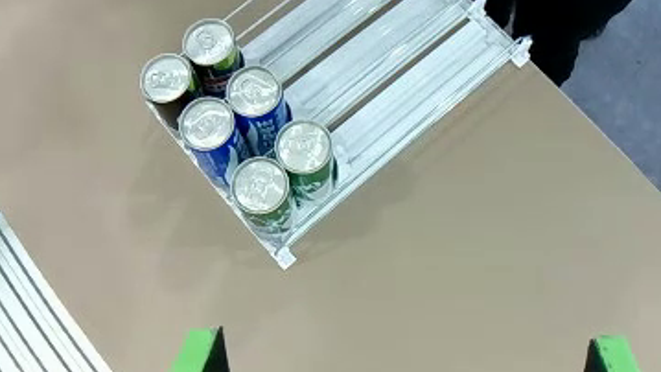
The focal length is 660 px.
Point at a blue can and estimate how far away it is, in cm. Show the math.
Location: (255, 91)
Edge pixels: (235, 120), (285, 99)
Apparent span = √((285 − 235)² + (120 − 99)²) = 54 px
Real span ≈ 4.9 cm
Distance = focal length × real span ÷ apparent span = 660 × 4.9 ÷ 54 = 59.9 cm
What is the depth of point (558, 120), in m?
0.759
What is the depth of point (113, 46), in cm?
75.4
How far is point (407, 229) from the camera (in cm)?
71.2
